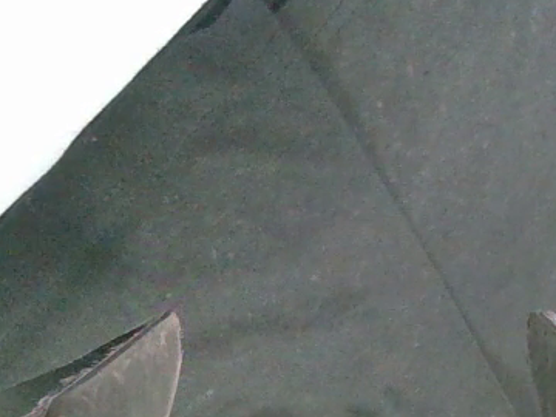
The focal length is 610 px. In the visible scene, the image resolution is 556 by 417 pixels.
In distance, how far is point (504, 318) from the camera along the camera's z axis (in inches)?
11.43

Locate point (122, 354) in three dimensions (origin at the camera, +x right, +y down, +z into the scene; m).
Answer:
(-0.029, 0.028, 0.116)

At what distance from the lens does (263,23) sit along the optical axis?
160 millimetres

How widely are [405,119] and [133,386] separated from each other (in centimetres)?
12.6

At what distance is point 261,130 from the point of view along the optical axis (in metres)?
0.172

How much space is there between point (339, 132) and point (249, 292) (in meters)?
0.058

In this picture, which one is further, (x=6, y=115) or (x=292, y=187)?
(x=292, y=187)

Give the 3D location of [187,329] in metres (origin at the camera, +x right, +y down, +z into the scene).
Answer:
(-0.027, 0.037, 0.186)

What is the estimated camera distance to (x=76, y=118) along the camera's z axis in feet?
0.484

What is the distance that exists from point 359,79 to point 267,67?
3.3 centimetres

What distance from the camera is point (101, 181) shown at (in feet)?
0.503

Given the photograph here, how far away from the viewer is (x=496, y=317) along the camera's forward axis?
0.286 meters

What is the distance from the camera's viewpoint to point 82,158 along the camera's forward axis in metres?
0.149

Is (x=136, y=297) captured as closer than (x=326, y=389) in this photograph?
Yes

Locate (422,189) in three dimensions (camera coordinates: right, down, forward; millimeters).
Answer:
(53, -7, 219)

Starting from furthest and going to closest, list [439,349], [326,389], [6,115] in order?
[439,349] > [326,389] > [6,115]

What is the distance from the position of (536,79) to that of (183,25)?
0.482 ft

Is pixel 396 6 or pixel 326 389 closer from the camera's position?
pixel 396 6

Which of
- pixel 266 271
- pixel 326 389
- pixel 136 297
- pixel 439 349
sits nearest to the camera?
pixel 136 297

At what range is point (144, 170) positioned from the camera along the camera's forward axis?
15.8 cm

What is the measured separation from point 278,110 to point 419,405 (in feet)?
0.572

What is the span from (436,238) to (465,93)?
0.058 meters

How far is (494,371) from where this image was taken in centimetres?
30.7
